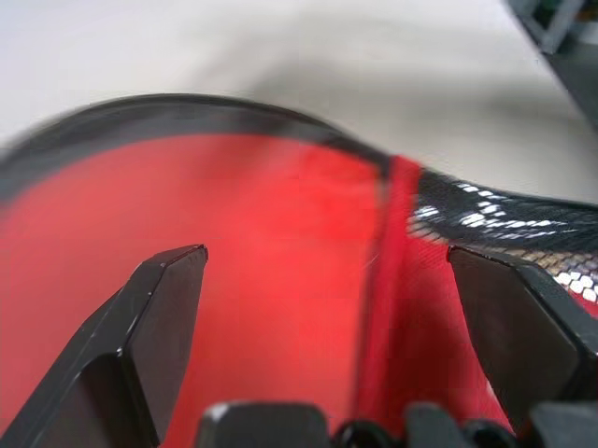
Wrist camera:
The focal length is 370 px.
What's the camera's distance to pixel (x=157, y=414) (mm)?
roughly 66 mm
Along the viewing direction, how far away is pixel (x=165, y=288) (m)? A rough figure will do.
roughly 0.07 m
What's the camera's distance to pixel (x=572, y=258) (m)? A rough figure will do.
roughly 0.12 m
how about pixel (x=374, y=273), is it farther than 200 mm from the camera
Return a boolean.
false
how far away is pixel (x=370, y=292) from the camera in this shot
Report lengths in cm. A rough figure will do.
roughly 11 cm
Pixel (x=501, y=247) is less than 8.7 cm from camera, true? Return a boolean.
false
